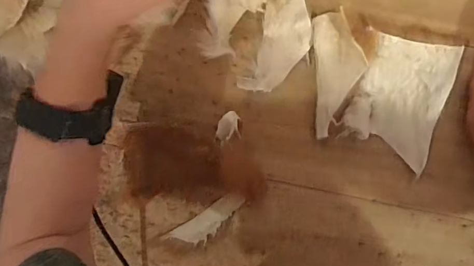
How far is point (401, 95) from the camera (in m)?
0.378
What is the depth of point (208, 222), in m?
0.436
